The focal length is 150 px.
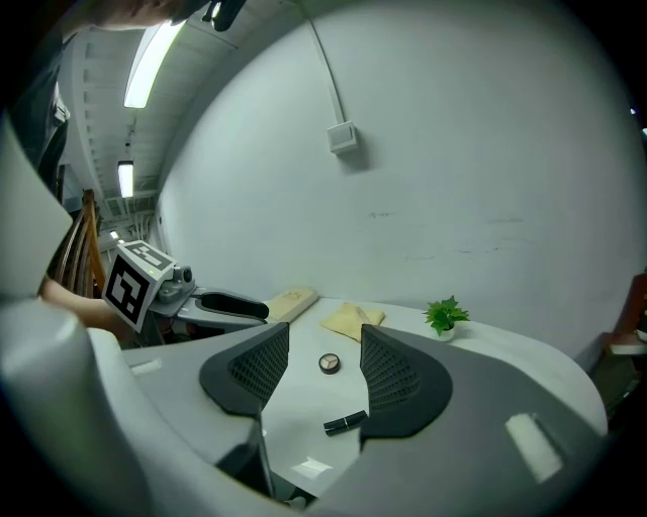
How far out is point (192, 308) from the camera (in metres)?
0.14

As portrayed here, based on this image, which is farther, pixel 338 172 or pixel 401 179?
pixel 338 172

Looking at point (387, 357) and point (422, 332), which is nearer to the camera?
point (387, 357)

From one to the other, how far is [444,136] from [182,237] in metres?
2.42

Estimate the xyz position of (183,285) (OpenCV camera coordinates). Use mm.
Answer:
(-180, 40, 152)

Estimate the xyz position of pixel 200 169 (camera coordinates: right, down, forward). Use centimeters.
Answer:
(-96.7, -66.6, 90.8)

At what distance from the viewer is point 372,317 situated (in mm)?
442

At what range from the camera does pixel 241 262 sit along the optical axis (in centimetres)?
89.1

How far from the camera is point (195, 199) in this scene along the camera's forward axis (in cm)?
105.2

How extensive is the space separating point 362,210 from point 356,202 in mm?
34

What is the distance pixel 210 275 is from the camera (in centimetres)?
122.5

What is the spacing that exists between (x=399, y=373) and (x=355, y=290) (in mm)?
524

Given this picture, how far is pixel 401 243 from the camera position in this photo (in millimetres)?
459

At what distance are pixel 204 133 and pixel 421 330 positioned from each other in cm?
168.8

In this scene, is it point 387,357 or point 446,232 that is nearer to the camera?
point 387,357

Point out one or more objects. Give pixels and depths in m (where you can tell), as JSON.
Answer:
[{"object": "round compact", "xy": [330, 364], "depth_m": 0.308}, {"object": "lipstick", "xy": [345, 421]}]

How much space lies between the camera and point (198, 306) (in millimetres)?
142

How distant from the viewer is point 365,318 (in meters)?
0.44
